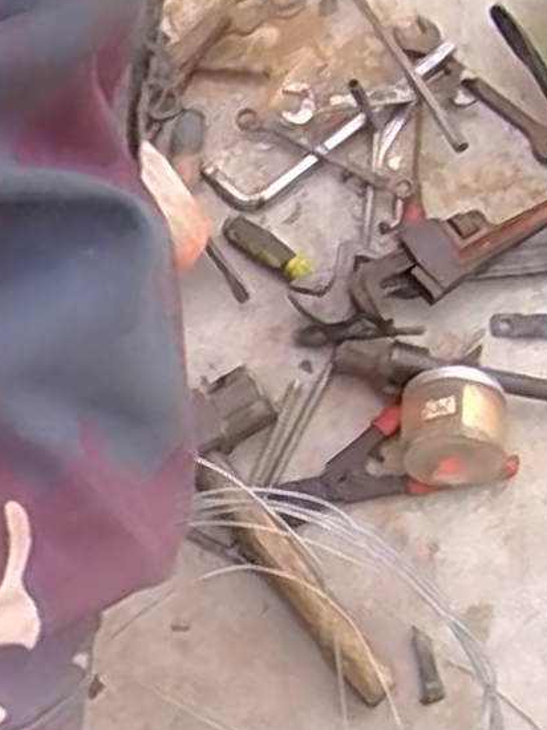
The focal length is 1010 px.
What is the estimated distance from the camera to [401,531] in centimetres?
80.8

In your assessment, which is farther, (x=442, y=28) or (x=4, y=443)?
(x=442, y=28)

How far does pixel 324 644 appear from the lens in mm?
767

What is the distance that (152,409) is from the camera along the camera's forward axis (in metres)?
0.219

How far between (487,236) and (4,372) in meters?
0.686

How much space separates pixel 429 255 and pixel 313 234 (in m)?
0.134

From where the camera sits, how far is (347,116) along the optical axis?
91.0cm

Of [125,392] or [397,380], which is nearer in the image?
[125,392]

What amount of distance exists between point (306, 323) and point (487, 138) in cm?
25.3

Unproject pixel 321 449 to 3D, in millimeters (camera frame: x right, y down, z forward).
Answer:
(41, 71, 846)

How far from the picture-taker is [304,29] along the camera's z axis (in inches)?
38.48

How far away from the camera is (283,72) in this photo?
94.1 cm

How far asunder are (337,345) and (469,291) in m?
0.130

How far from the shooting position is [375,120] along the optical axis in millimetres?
913

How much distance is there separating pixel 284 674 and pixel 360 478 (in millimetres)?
166

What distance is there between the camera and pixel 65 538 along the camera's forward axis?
20.5cm

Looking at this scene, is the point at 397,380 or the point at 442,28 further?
the point at 442,28

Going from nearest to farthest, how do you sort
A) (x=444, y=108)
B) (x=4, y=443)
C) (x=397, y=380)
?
(x=4, y=443), (x=397, y=380), (x=444, y=108)

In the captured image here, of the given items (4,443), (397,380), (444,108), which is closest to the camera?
(4,443)

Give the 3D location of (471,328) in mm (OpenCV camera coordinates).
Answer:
(171, -31, 862)

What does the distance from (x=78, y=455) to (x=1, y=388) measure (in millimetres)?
21

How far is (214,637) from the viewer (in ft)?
2.635

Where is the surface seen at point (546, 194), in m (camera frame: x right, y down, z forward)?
(0.240, -0.150, 0.877)
